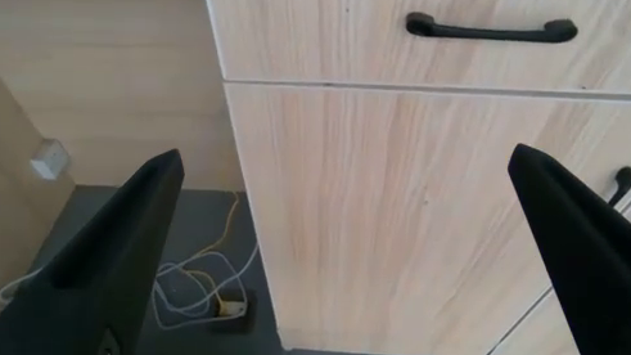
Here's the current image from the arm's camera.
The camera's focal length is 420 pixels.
I'd like the distance from the camera to point (431, 54). Answer in cm.
About 33.6 cm.
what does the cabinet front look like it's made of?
it looks like light wood or a wood-grain laminate.
How far back from the lens is the drawers at (449, 216)? Answer in cm.
About 51.2 cm.
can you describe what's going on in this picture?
the view is between two dark gripper fingers, looking at a pale wood-grain cabinet with black handles. to the left there's a recessed space with a dark grey floor, where some white and yellow cables lie in a loose tangle. a small white box is fixed to the wood panel on the far left.
Find the distance between point (297, 196) and the camera. Answer in cm.
About 49.6 cm.
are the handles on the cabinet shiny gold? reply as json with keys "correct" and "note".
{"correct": false, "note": "the cabinet handles are black, not gold"}
